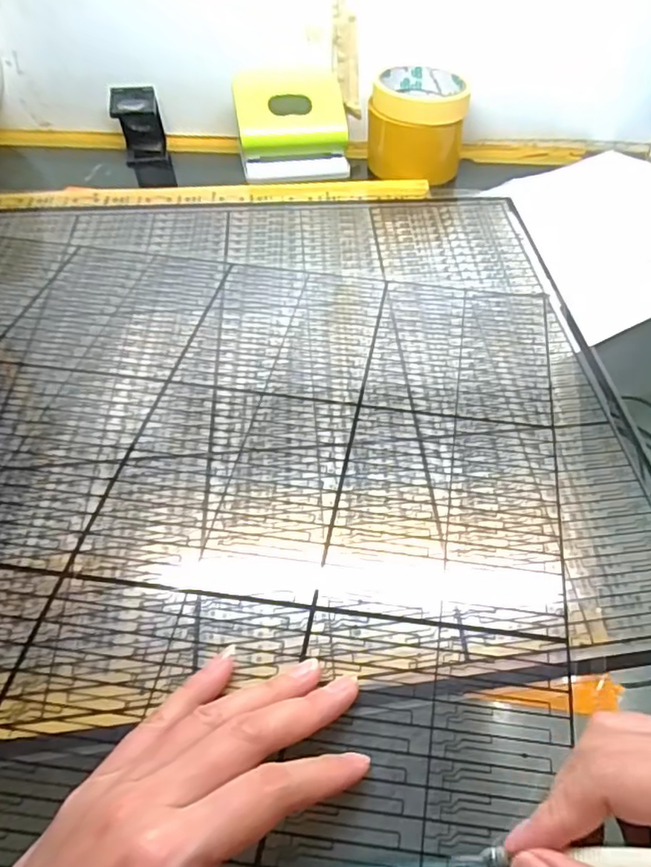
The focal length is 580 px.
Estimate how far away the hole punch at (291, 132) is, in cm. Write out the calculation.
Edge pixels: (236, 124), (347, 124)
Actual span ≈ 10.3 cm
Span in pixels = 347 − 236 = 111 px
Distance from the camera = focal length × actual span / span in pixels = 580 × 10.3 / 111 = 53.8 cm
